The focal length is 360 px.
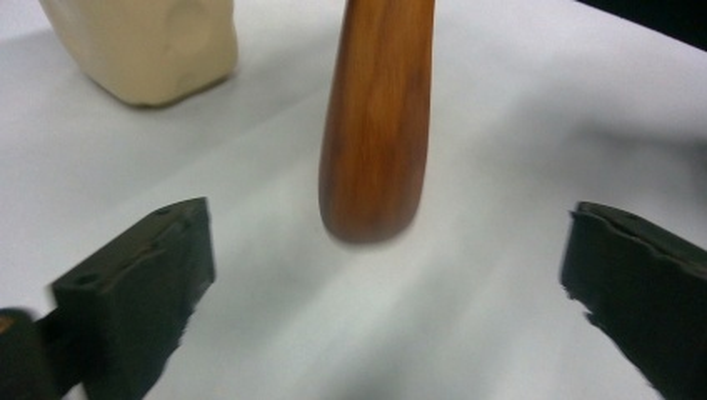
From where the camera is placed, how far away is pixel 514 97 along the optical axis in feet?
0.932

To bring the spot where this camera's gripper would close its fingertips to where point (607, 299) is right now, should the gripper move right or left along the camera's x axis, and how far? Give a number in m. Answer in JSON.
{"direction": "right", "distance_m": 0.045}

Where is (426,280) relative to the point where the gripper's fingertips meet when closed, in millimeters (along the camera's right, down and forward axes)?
(25, 31, 59)

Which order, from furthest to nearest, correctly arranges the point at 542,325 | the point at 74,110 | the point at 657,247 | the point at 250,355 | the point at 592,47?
the point at 592,47, the point at 74,110, the point at 542,325, the point at 250,355, the point at 657,247

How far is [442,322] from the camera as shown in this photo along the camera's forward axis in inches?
6.34

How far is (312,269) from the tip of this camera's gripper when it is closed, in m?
0.067

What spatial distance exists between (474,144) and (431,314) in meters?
0.127

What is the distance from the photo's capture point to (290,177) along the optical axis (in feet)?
0.663

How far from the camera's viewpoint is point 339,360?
0.145 m

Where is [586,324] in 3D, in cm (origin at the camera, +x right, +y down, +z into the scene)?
(11.0, 5.9, 17.0)

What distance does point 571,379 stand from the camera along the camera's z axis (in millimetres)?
153

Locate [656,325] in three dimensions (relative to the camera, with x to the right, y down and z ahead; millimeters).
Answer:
(57, 24, 67)

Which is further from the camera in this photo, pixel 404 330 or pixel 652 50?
pixel 652 50

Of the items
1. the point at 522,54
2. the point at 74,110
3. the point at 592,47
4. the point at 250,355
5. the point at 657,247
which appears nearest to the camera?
the point at 657,247

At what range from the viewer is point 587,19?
40.6 centimetres

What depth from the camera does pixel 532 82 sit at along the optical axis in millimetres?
302

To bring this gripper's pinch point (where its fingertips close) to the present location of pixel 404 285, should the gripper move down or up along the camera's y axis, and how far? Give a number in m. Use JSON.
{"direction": "down", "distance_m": 0.033}

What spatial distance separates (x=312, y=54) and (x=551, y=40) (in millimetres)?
243

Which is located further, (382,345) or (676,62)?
(676,62)

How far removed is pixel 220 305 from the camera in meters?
0.152

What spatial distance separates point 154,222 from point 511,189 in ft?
0.652

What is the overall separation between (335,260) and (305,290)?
2.1 cm

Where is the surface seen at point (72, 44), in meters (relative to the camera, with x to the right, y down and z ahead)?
(-0.159, -0.089, 0.203)

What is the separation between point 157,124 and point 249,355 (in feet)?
0.490

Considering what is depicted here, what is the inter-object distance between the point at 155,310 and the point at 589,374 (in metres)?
0.173

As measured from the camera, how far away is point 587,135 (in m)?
0.265

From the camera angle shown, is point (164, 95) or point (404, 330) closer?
point (404, 330)
